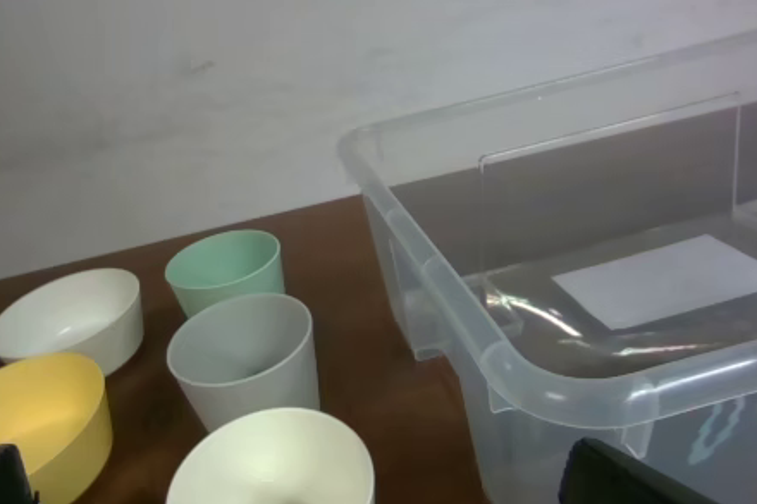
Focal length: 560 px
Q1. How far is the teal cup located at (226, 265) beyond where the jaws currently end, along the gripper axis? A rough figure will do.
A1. 11 in.

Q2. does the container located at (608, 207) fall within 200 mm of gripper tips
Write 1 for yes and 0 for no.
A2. 0

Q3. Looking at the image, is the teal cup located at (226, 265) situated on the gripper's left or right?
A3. Left.

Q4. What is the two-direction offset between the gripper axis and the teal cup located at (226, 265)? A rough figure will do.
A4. 2 in left, then 4 in down.

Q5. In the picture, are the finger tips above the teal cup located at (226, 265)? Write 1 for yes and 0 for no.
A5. 0.

